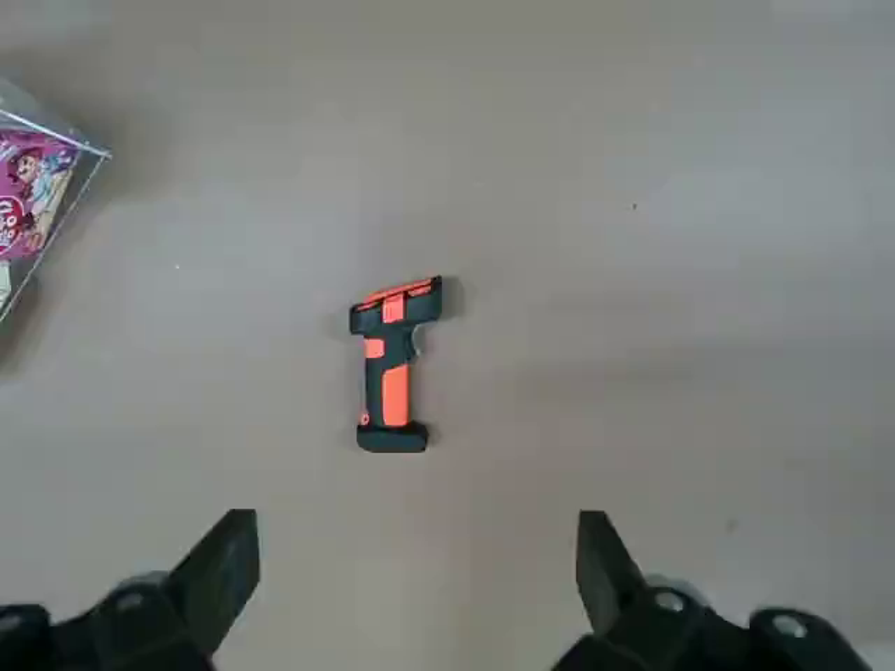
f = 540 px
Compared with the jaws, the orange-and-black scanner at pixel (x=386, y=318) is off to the left.
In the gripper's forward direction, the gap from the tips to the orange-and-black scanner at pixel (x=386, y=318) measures 406 mm.
